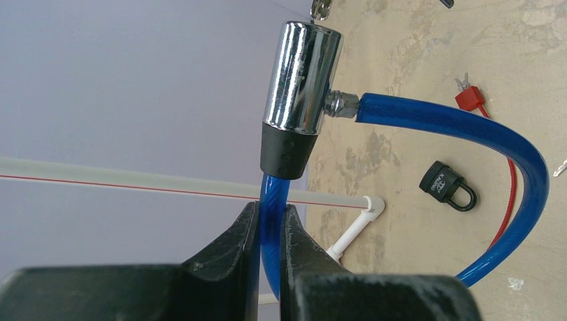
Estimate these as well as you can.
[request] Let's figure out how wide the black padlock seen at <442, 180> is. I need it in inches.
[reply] 2.0 inches
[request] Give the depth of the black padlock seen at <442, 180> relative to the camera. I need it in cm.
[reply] 46.6 centimetres
